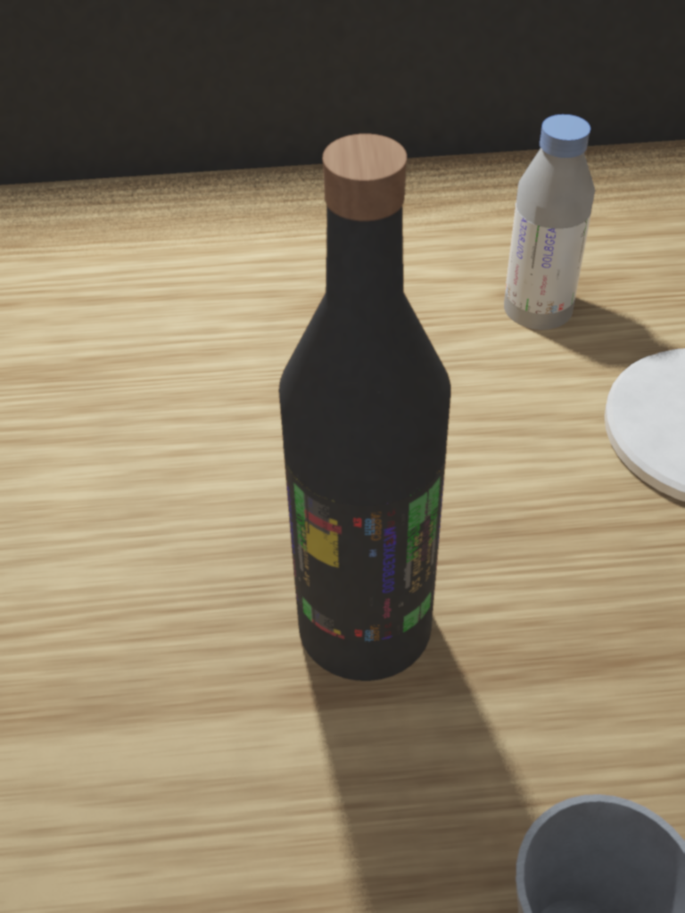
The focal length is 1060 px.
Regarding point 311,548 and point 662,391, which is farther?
point 662,391

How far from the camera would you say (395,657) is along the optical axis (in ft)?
1.86

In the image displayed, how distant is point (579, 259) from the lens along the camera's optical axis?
2.413 feet

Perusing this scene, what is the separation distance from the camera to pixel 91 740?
22.00 inches

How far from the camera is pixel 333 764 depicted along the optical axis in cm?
54.8

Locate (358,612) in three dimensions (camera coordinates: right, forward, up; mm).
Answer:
(8, 531, -78)

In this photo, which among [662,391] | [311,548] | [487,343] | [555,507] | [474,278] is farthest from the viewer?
[474,278]

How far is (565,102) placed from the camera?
0.90 meters

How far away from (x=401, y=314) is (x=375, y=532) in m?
0.11

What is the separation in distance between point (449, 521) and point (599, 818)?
0.775ft

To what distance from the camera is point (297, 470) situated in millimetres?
474

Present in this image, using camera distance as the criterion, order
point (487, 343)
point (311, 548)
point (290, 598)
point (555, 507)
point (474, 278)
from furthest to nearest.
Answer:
point (474, 278), point (487, 343), point (555, 507), point (290, 598), point (311, 548)

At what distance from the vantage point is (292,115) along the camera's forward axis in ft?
2.90

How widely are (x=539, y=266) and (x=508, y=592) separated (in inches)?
9.50

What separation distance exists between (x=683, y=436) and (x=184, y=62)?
48.3 cm

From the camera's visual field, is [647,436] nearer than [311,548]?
No

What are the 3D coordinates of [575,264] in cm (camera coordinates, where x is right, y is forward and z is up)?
(16.1, 73.6, 13.3)

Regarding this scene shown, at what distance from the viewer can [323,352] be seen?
1.416 ft

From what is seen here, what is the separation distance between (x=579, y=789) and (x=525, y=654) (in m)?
0.08

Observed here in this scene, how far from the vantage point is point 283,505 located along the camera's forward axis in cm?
66.4

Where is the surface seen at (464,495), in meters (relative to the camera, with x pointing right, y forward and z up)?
(0.076, 0.667, -0.024)

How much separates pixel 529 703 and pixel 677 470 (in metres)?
0.19

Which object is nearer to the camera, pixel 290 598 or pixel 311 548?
pixel 311 548
